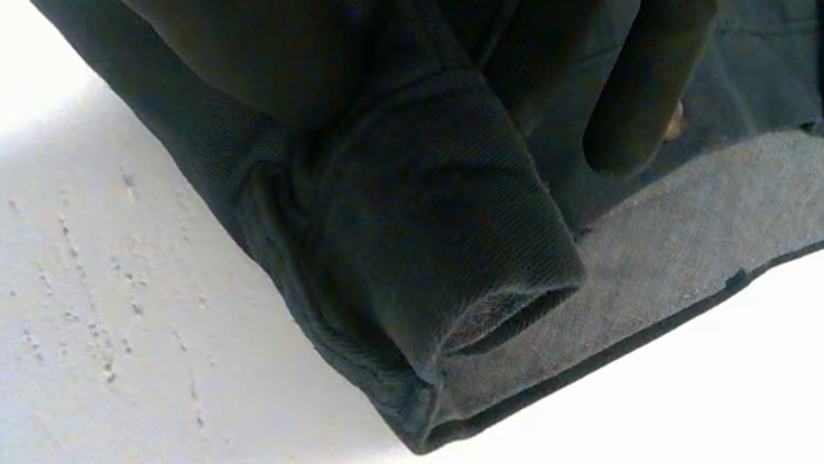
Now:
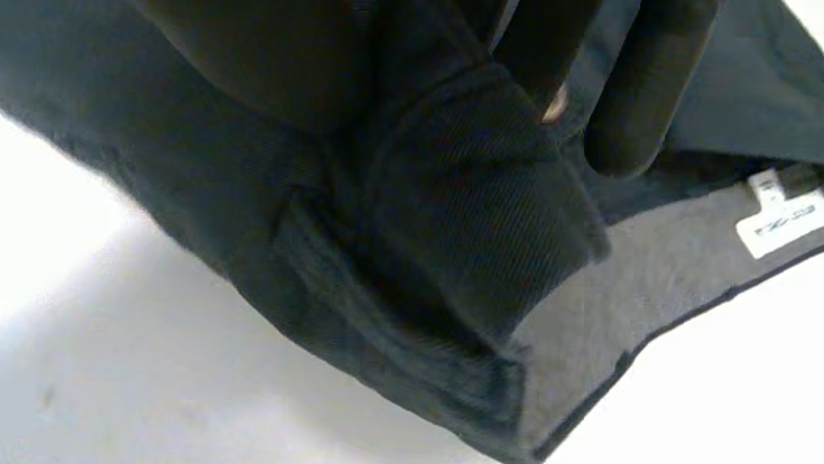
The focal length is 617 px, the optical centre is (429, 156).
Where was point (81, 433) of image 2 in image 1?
[156, 267]
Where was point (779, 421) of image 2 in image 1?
out of view
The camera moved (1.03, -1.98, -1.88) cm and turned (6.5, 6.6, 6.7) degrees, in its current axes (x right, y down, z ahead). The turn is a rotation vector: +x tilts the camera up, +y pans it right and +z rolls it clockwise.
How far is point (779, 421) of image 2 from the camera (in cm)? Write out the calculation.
Same point in image 1: out of view, so can't triangulate
Depth: about 23.5 cm
